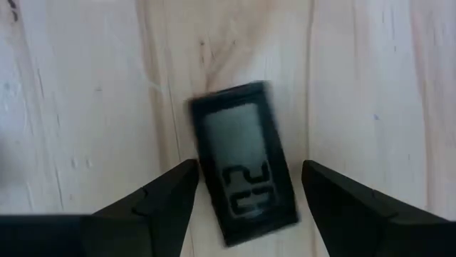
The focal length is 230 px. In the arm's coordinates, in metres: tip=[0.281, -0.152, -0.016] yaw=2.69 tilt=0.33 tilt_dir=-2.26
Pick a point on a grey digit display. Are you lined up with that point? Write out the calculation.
Grey digit display: pixel (242, 172)
Where the gripper would land: (251, 169)
Gap right in the picture ~ -0.005 m
Gap up in the picture ~ 0.002 m
Picture right, in the arm's axes = (cos(yaw), sin(yaw)) = (cos(2.69), sin(2.69)) = (-0.900, 0.436)
Picture up, in the arm's axes = (-sin(yaw), cos(yaw)) = (-0.436, -0.900)
Move = gap right * picture right + gap up * picture up = -0.005 * (-0.900, 0.436) + 0.002 * (-0.436, -0.900) = (0.004, -0.004) m
Goal = tip + move = (0.281, -0.152) + (0.004, -0.004) = (0.285, -0.156) m
Distance to move = sqrt(0.004**2 + (-0.004)**2) = 0.006 m
Lined up (within 0.02 m)? 0.006 < 0.02, so yes
